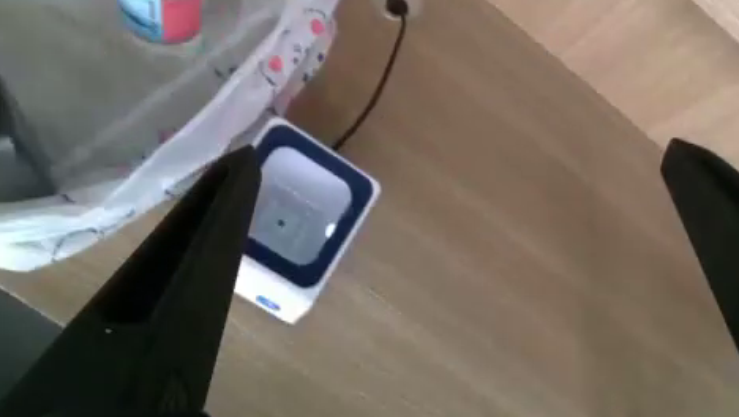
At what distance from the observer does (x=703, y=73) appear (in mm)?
457

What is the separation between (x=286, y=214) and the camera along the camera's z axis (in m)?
0.35

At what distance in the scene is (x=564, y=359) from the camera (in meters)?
0.46

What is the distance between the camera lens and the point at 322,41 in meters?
0.41

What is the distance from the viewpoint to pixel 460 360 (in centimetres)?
42.9

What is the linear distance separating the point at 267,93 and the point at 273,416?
0.23 metres

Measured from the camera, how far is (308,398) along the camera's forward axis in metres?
0.39

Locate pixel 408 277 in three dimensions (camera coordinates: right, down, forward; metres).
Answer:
(0.034, 0.057, 0.436)

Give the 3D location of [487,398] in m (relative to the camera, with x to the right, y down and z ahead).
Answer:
(0.099, 0.158, 0.427)

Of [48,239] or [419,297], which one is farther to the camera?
[419,297]

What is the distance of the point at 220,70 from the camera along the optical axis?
1.396 feet

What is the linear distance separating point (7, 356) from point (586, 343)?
0.92 meters

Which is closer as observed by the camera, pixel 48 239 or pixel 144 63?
pixel 48 239

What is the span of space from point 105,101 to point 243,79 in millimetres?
121

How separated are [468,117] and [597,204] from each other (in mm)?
167

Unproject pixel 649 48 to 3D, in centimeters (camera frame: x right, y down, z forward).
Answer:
(27.2, -15.6, 46.8)

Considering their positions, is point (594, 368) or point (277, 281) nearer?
point (277, 281)

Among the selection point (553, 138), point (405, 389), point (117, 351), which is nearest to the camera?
point (117, 351)

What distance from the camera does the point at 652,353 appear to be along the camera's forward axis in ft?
1.62

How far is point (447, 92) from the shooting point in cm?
49.7

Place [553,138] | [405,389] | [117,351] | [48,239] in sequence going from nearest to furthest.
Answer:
[117,351], [48,239], [405,389], [553,138]

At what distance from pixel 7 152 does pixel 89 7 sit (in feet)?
0.57

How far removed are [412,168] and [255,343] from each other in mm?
198
